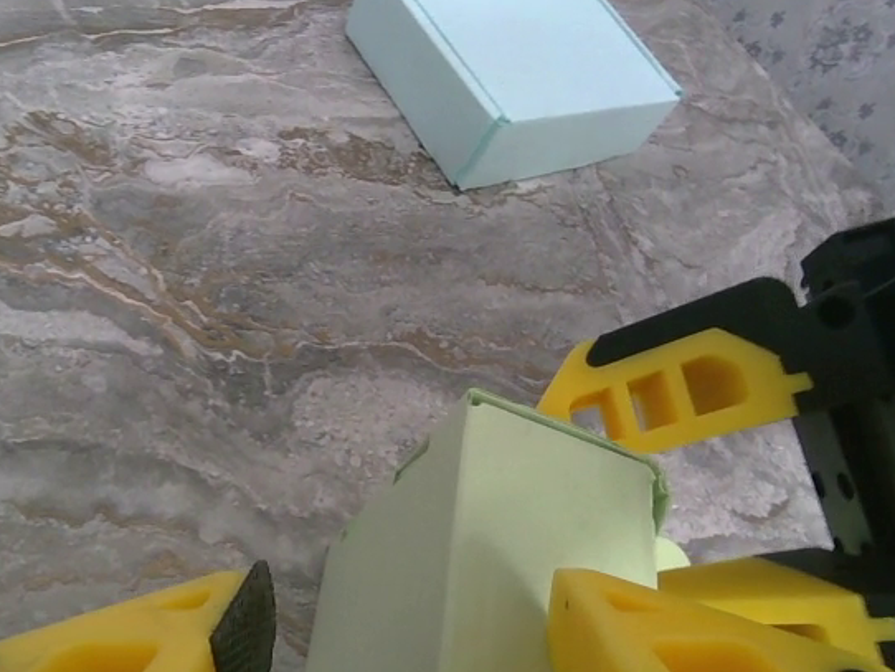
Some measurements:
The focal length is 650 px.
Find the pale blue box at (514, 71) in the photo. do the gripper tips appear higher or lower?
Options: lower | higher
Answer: lower
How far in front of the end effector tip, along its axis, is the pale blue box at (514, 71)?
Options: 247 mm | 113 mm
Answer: 247 mm
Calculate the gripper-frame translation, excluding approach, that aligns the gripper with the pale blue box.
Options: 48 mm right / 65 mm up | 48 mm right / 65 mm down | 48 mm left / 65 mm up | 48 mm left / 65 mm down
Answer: 48 mm right / 65 mm up
